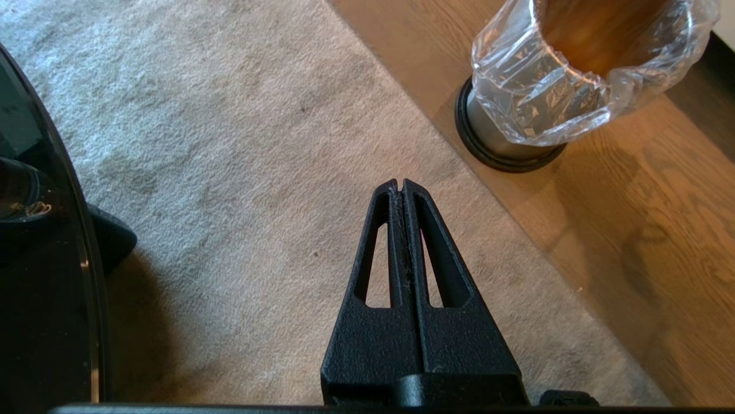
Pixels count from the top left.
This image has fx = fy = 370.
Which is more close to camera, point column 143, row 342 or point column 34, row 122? point column 34, row 122
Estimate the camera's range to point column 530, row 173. about 74 centimetres
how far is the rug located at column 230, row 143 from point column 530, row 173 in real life about 58 centimetres
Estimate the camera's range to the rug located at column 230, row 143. about 73 centimetres
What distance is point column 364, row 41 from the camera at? about 78 centimetres
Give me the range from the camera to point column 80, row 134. about 72 centimetres
